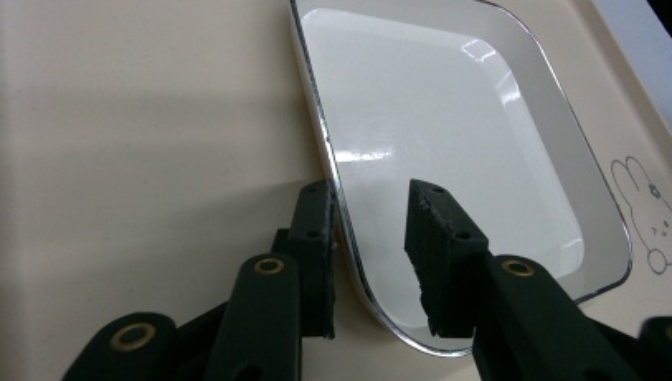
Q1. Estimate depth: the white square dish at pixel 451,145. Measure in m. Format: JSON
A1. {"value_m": 0.169}

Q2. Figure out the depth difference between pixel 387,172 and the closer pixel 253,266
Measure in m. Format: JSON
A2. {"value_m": 0.074}

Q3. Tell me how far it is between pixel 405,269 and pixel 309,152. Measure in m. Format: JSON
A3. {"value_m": 0.054}

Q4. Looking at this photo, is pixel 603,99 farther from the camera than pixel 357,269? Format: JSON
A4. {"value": true}

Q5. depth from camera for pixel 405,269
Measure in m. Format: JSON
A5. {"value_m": 0.121}

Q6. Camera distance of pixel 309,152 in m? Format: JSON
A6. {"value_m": 0.134}

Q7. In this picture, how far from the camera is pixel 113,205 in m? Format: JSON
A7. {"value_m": 0.100}

